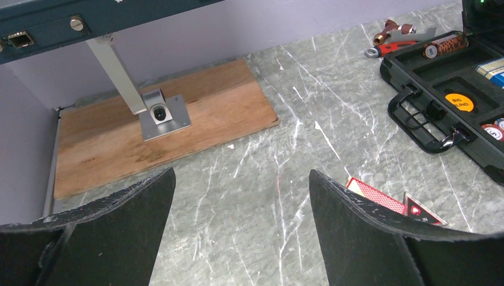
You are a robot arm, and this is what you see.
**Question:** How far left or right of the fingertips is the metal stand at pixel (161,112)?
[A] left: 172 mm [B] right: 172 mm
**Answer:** [A]

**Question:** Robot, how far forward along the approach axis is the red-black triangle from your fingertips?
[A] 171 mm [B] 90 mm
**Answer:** [B]

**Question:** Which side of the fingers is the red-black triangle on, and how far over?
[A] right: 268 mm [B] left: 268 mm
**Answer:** [A]

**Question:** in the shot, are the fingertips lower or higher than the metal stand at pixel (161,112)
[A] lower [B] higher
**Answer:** [A]

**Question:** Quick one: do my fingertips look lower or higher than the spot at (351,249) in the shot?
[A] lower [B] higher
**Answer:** [B]

